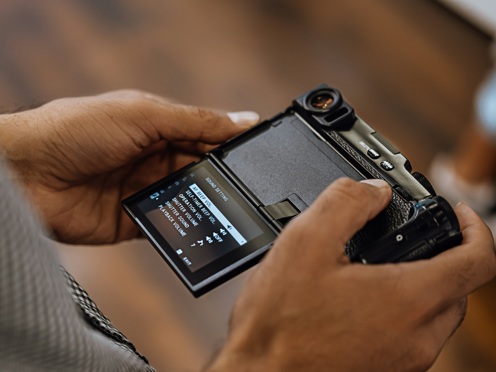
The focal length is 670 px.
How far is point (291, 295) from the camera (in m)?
0.250
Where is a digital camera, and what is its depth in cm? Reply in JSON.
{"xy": [283, 186], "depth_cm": 31.6}
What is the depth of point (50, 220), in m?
0.365
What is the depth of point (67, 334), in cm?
22.1
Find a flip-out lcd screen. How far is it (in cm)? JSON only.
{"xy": [200, 223], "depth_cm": 31.6}
